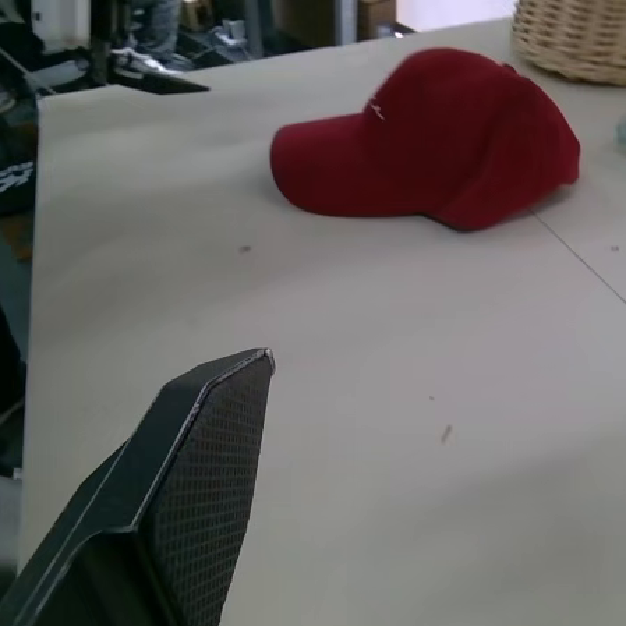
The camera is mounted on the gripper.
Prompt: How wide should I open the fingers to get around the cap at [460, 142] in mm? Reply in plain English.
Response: It measures about 138 millimetres.

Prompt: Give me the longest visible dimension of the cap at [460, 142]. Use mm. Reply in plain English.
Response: It's 201 millimetres long.

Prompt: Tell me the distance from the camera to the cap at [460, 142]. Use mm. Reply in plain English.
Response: The depth is 432 millimetres.

